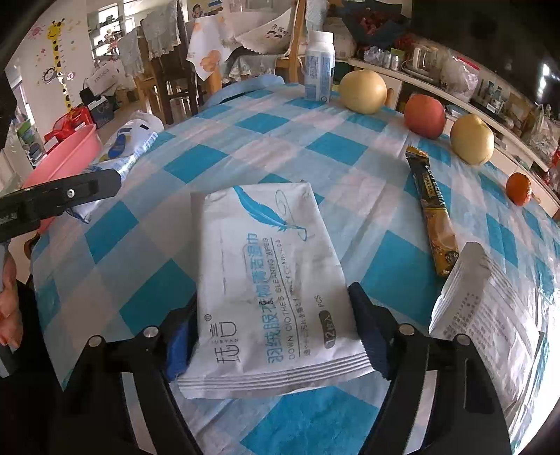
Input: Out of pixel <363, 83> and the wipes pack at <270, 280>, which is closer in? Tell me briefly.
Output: The wipes pack at <270, 280>.
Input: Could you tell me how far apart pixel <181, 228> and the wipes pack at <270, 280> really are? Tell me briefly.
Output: I'd say 90 mm.
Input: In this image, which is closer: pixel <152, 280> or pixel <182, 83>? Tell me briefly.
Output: pixel <152, 280>
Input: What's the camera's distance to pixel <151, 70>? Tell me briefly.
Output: It's 1006 mm away.
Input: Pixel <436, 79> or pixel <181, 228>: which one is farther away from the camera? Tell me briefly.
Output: Pixel <436, 79>, it's more distant.
